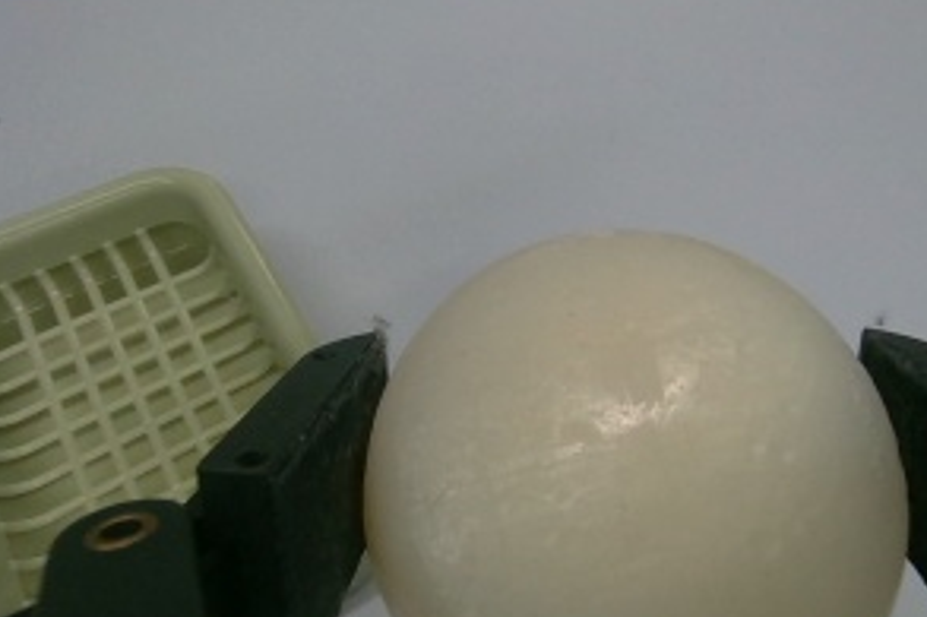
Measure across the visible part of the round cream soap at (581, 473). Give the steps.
True span ≈ 6.1 cm
Endpoints: (368, 473), (900, 473)
Span in pixels = 900 - 368 = 532 px
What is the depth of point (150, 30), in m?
0.27
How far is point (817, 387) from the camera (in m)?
0.08
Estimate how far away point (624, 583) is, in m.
0.07
